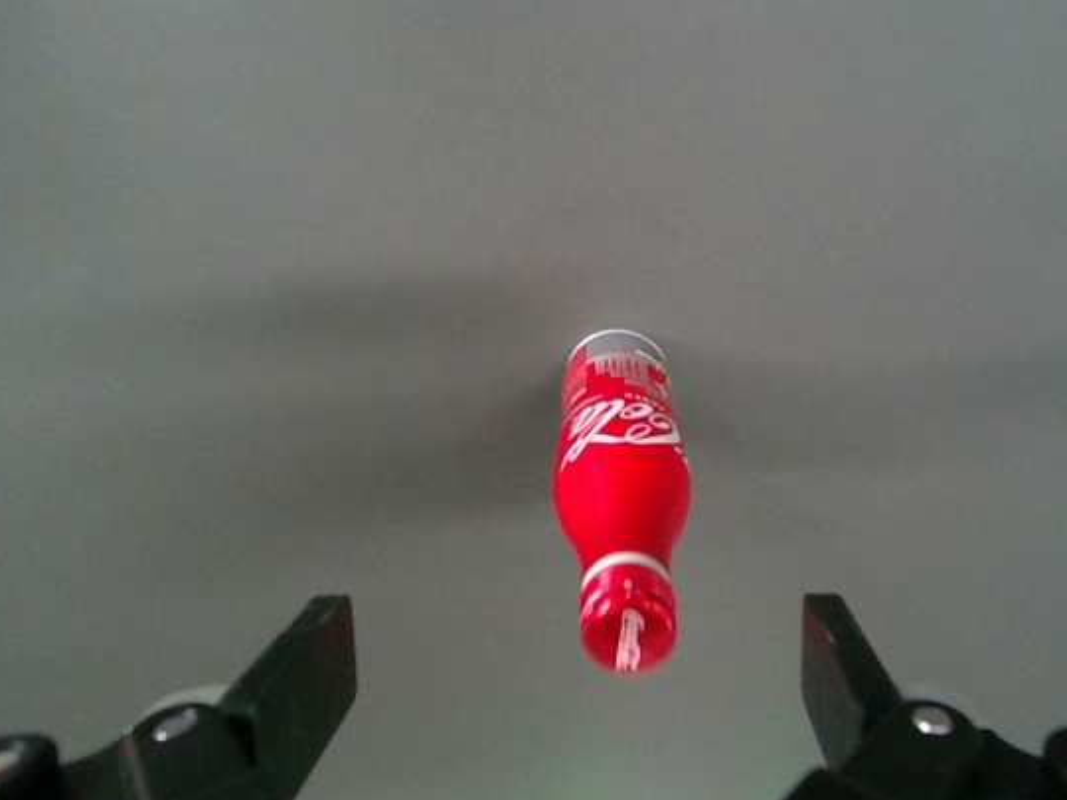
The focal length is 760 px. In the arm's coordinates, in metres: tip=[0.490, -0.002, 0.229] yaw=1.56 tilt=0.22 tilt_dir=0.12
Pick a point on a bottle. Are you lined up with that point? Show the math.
Bottle: at (619, 482)
Going straight down, the gripper lands at: (583, 299)
Error right in the picture ≈ 0.012 m
Error up in the picture ≈ -0.019 m
Picture right, in the arm's axes = (cos(yaw), sin(yaw)) = (cos(1.56), sin(1.56)) = (0.011, 1.000)
Picture up, in the arm's axes = (-sin(yaw), cos(yaw)) = (-1.000, 0.011)
Move = error right × picture right + error up × picture up = 0.012 × (0.011, 1.000) + (-0.019) × (-1.000, 0.011) = (0.019, 0.012) m
Goal = tip + move = (0.490, -0.002) + (0.019, 0.012) = (0.509, 0.010) m
Distance to move = √(0.019² + 0.012²) = 0.022 m
Lined up (within 0.02 m)? 0.022 ≥ 0.02, so no
